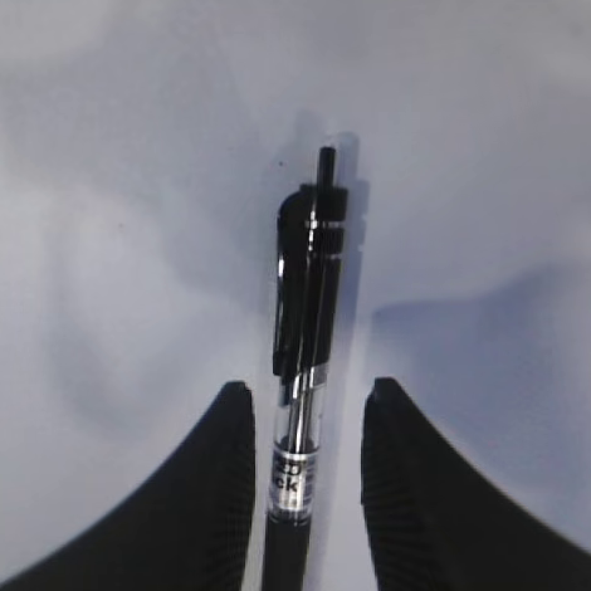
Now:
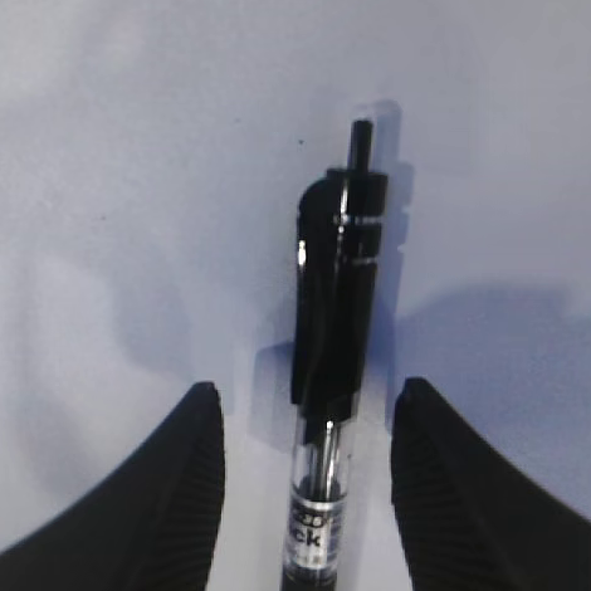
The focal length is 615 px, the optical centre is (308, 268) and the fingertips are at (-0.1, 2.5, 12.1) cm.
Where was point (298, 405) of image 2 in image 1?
[279, 375]
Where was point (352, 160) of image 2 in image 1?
[320, 178]
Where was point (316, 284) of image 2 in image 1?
[292, 275]
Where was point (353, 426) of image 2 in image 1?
[324, 391]
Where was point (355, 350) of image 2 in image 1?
[324, 328]
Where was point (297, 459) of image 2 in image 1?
[278, 419]
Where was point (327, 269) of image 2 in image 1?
[301, 263]
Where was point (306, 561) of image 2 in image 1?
[286, 504]
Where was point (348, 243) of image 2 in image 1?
[317, 242]
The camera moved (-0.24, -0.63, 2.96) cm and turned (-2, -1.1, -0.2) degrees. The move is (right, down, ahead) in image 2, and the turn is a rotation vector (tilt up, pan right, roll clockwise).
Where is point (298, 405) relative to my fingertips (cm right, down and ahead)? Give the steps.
Same point in image 1: (279, 375)
Lens distortion: small
With the camera's turn undone = (279, 375) rotated by (2, 1.1, 0.2) degrees = (291, 353)
Shift in y = 353 - 405 = -52 px
Pixels from centre = 353 - 268 = 85 px
Depth = (focal length · move down - pixels from centre · move ahead) / shift = (615 · (-0.63) - 85 · 2.96) / (-52) = (-387.45 - 251.6) / (-52) = -639.05 / (-52) = 12.3 cm
Right of the camera = (x - centre x) · depth / focal length = (298 - 308) · 12.3 / 615 = -0.2 cm
Down from the camera = (y - centre y) · depth / focal length = (405 - 268) · 12.3 / 615 = 2.7 cm
Offset = (right, down, depth) - fingertips = (-0.2, 2.7, 12.3) - (-0.1, 2.5, 12.1) = (-0.1, 0.2, 0.2) cm
Is that point where the fingertips would close? yes
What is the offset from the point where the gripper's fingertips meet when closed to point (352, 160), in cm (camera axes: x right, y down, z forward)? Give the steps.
Same point in image 1: (320, 178)
Lens distortion: small
With the camera's turn undone = (320, 178) rotated by (2, 1.1, 0.2) degrees = (332, 156)
Shift in x = 332 - 352 = -20 px
Pixels from centre = 332 - 308 = 24 px
Depth = (focal length · move right - pixels from centre · move ahead) / shift = (615 · (-0.24) - 24 · 2.96) / (-20) = (-147.6 - 71.04) / (-20) = -218.64 / (-20) = 10.9 cm
Right of the camera = (x - centre x) · depth / focal length = (352 - 308) · 10.9 / 615 = 0.8 cm
Down from the camera = (y - centre y) · depth / focal length = (160 - 268) · 10.9 / 615 = -1.9 cm
Offset = (right, down, depth) - fingertips = (0.8, -1.9, 10.9) - (-0.1, 2.5, 12.1) = (0.9, -4.4, -1.2) cm
Is that point where the fingertips would close? no
